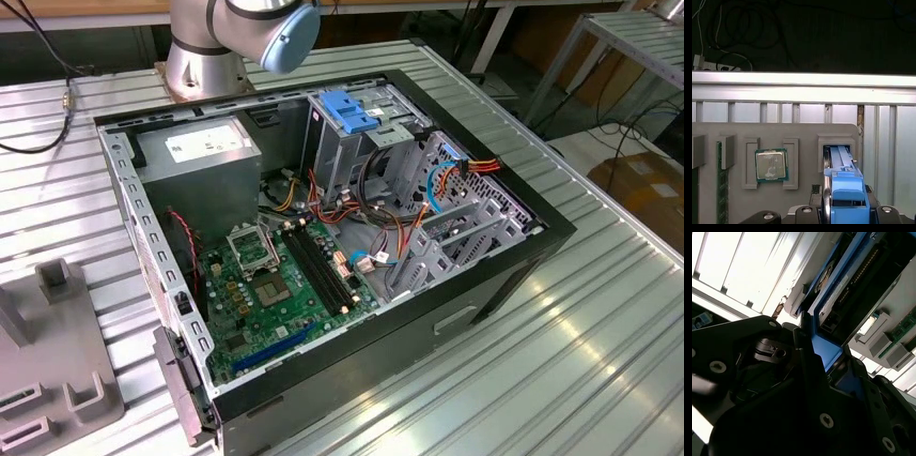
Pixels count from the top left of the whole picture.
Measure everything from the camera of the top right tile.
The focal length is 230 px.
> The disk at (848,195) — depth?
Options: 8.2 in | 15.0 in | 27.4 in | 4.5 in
4.5 in
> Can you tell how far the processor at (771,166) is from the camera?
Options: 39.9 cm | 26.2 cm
26.2 cm
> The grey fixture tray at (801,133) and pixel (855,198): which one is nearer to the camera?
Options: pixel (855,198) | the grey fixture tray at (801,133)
pixel (855,198)
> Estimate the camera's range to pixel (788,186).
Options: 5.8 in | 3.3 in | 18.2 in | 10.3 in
10.3 in
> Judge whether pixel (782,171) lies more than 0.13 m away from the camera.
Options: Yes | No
Yes
